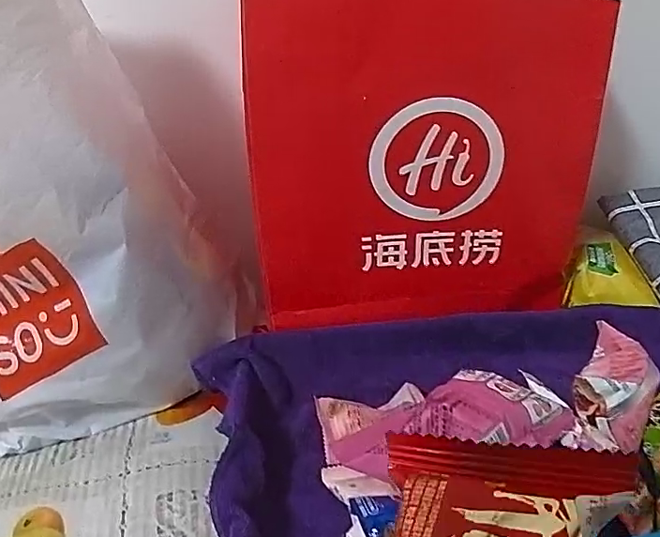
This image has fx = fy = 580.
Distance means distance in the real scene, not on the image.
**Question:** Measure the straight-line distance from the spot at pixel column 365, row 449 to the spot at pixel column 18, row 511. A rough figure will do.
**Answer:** 24 cm.

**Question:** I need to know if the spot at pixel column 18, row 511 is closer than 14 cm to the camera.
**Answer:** No.

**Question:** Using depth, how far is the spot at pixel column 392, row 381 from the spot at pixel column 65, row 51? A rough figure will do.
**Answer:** 30 cm.

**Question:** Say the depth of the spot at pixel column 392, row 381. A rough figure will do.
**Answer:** 39 cm.

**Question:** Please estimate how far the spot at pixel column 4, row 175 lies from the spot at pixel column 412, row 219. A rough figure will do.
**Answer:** 25 cm.

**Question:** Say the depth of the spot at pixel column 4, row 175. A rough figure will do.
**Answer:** 26 cm.

